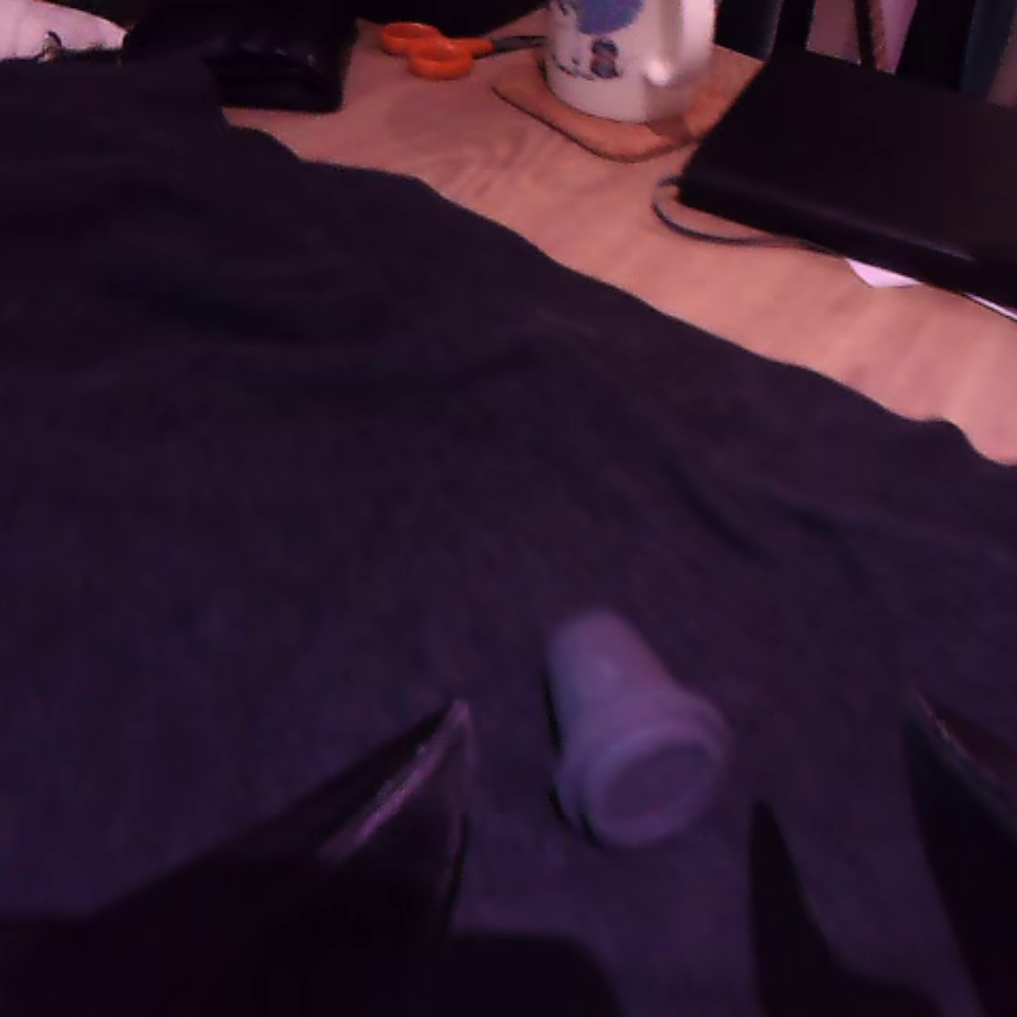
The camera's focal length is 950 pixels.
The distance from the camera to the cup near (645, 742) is 17.8 cm.
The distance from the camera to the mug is 41.3 cm.
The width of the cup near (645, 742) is 4.2 cm.
